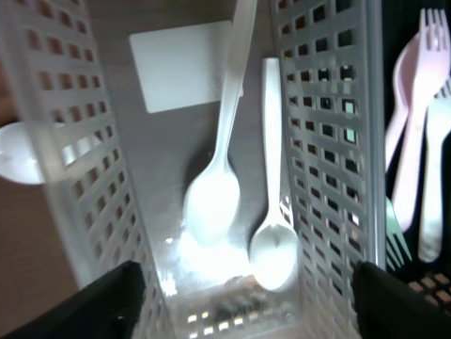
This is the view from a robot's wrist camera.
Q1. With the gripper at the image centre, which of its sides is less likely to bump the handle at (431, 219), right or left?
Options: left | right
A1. left

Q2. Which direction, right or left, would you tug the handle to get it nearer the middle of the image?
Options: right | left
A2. left

